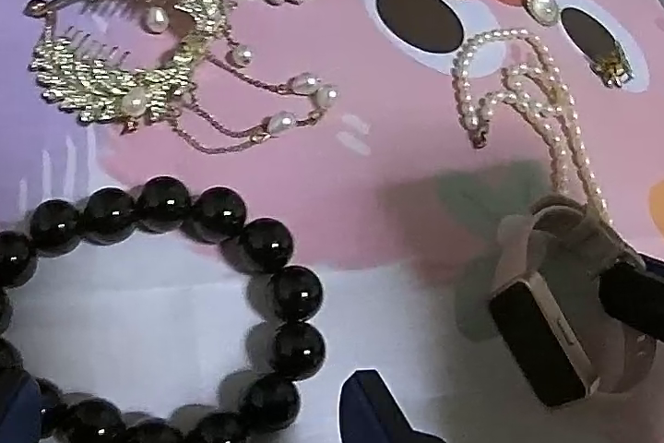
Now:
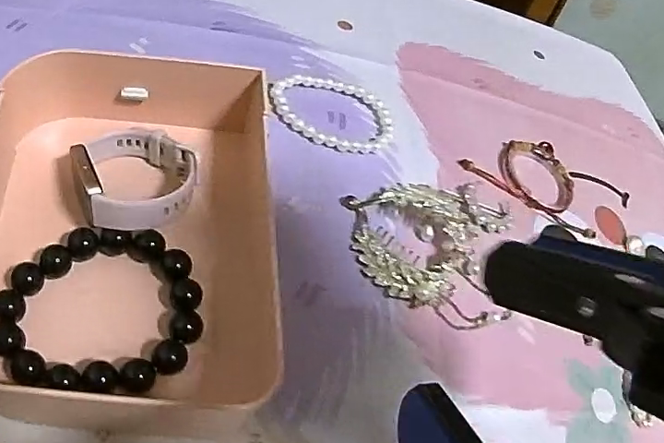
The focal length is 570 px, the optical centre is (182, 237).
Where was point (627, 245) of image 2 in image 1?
[529, 4]
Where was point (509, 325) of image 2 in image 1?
[319, 131]
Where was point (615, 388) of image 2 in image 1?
[540, 211]
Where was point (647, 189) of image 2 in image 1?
out of view
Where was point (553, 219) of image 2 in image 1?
out of view
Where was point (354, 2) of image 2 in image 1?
out of view
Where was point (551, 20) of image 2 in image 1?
out of view
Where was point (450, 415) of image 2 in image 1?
on the gripper
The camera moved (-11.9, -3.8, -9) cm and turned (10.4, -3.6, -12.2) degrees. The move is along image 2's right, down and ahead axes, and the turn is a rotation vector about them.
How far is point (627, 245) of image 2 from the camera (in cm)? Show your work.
Same point in image 1: (529, 4)
Lens distortion: too large to triangulate
Depth ≈ 31.9 cm
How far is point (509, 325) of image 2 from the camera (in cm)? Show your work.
Same point in image 1: (319, 131)
Lens distortion: too large to triangulate
Depth ≈ 27.1 cm
